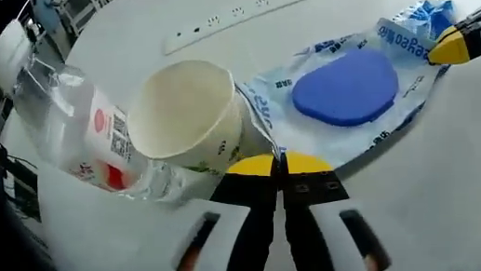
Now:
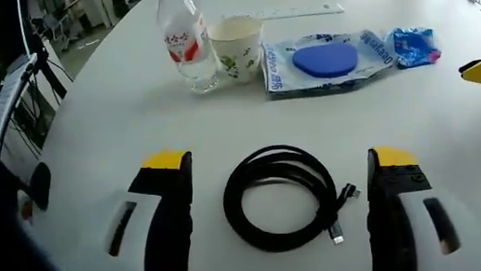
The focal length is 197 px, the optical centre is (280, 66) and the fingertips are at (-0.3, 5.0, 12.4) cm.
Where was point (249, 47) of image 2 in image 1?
[224, 140]
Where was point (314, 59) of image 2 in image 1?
[332, 92]
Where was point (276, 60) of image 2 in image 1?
[271, 114]
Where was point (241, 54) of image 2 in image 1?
[214, 155]
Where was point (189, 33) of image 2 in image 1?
[86, 160]
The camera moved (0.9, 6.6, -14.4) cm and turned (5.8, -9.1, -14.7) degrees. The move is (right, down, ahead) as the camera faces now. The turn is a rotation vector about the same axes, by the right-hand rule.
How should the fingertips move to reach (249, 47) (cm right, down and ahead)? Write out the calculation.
In image 1: (224, 140)
Lens distortion: small
With the camera's turn undone = (224, 140) rotated by (-5.8, 9.1, 14.7) degrees = (236, 147)
Parallax in y = 147 - 47 = 100 px
Pixels from centre = 147 - 66 = 81 px
Depth = (focal length * move down - pixels from centre * move ahead) / parallax = (197 * 6.6 - 81 * (-14.4)) / 100 = (1300.2 - (-1166.4)) / 100 = 2466.6 / 100 = 24.7 cm
Right of the camera = (x - centre x) * depth / focal length = (249 - 280) * 24.7 / 197 = -3.9 cm
Down from the camera = (y - centre y) * depth / focal length = (47 - 66) * 24.7 / 197 = -2.4 cm
From the fingertips = (right, down, depth) - fingertips = (-3.9, -2.4, 24.7) - (-0.3, 5.0, 12.4) = (-3.6, -7.4, 12.3) cm
Would closing now pinch that exact spot? no
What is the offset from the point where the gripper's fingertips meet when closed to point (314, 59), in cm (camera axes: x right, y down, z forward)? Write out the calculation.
In image 1: (332, 92)
Lens distortion: small
With the camera's turn undone = (332, 92) rotated by (-5.8, 9.1, 14.7) degrees = (357, 132)
Parallax in y = 132 - 59 = 73 px
Pixels from centre = 132 - 66 = 66 px
Depth = (focal length * move down - pixels from centre * move ahead) / parallax = (197 * 6.6 - 66 * (-14.4)) / 73 = (1300.2 - (-950.4)) / 73 = 2250.6 / 73 = 30.8 cm
Right of the camera: about 5.5 cm
Down from the camera: about -1.1 cm
From the fingertips = (right, down, depth) - fingertips = (5.5, -1.1, 30.8) - (-0.3, 5.0, 12.4) = (5.8, -6.1, 18.4) cm
Would closing now pinch that exact spot? no
